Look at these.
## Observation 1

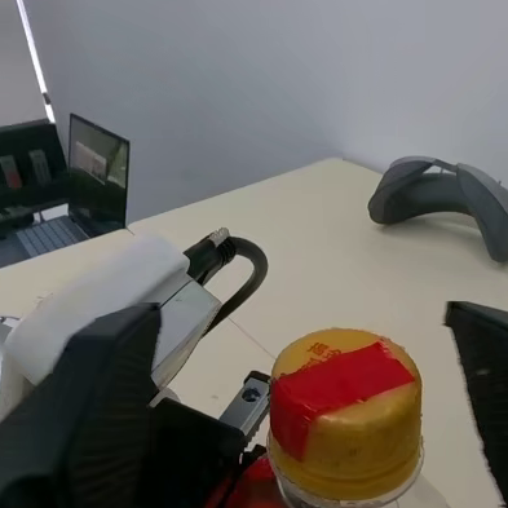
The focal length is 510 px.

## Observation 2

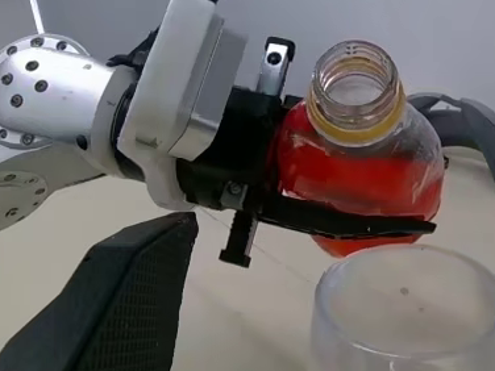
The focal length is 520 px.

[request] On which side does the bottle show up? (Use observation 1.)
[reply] Right
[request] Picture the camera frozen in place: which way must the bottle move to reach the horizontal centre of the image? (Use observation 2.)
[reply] Left
